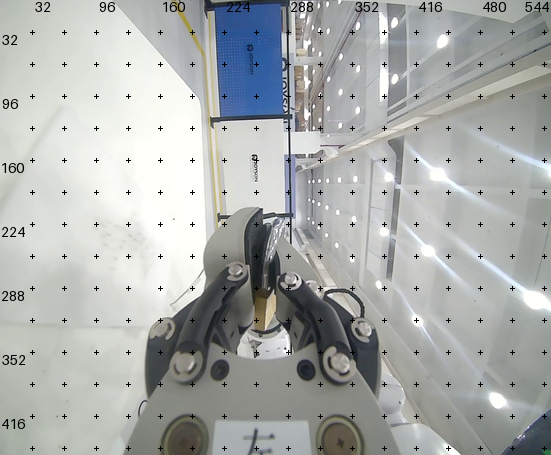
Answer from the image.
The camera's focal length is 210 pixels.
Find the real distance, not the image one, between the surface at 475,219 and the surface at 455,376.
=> My estimate is 3.69 m.
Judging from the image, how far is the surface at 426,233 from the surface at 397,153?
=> Close to 2.44 m.
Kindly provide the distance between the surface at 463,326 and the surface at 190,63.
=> ~6.95 m
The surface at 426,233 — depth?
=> Approximately 5.15 m.
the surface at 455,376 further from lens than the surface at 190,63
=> yes
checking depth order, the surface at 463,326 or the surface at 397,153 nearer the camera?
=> The surface at 463,326 is nearer.
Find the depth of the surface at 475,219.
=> Looks like 4.14 m.
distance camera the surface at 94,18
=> It's about 0.21 m away.
